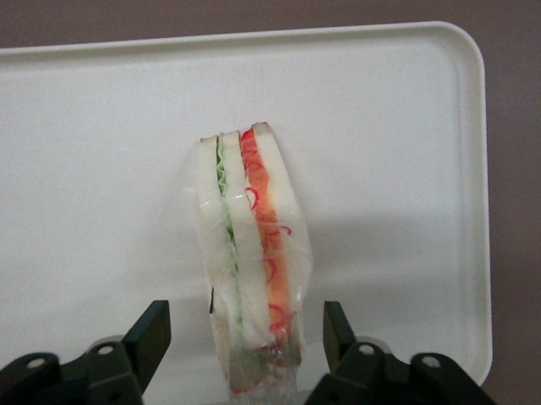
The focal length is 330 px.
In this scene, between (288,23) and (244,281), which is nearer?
(244,281)

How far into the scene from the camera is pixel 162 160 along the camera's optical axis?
214 mm

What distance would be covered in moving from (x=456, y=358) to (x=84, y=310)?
267mm

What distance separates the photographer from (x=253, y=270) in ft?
0.51

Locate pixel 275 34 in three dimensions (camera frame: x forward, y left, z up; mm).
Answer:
(210, -2, 111)

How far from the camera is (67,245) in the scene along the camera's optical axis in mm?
213

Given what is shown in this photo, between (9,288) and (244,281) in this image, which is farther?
(9,288)

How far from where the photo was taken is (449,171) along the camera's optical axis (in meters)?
0.23

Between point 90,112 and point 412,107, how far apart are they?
21.3 centimetres

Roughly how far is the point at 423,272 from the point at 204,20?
0.747 feet

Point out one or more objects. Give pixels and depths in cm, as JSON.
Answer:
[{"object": "tray", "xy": [407, 169], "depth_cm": 22.7}, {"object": "sandwich", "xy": [248, 253], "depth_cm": 15.5}]

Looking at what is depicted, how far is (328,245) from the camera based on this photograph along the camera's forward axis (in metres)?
0.23

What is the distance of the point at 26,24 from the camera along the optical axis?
7.97 inches

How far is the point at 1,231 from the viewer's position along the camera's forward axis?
210 mm

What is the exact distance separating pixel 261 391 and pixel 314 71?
19.1 cm

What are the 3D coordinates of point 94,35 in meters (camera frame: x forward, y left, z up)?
(0.206, 0.113, 0.108)

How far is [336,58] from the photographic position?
21.7 cm

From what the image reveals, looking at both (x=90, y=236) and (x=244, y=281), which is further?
(x=90, y=236)
